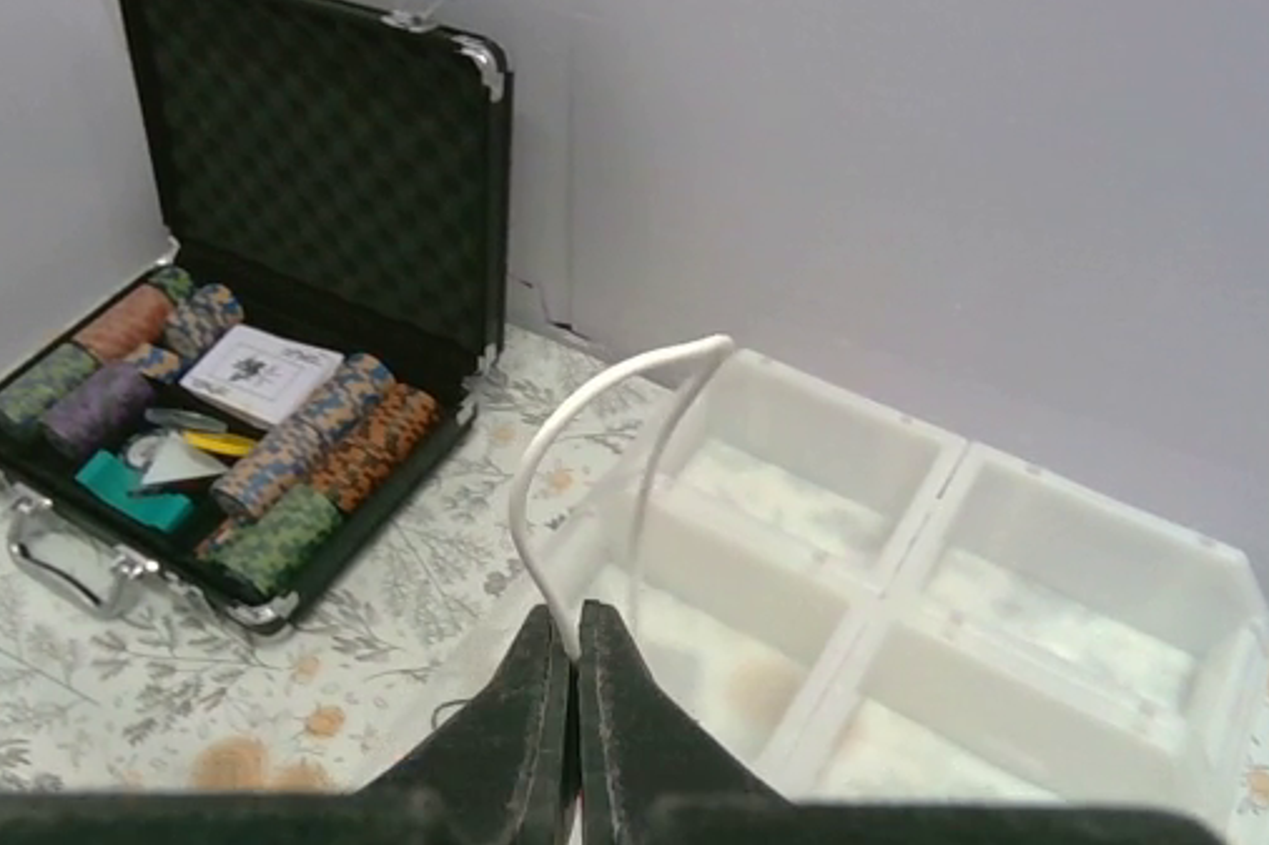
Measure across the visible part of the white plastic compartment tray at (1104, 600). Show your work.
Physical size: about 18.8 cm
Edge pixels: (879, 618), (1249, 719)
Size in the image = sqrt((1249 - 879)^2 + (719 - 618)^2) = 384 px
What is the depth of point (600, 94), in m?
0.57
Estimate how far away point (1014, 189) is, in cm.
47.3
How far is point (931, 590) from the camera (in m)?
0.56
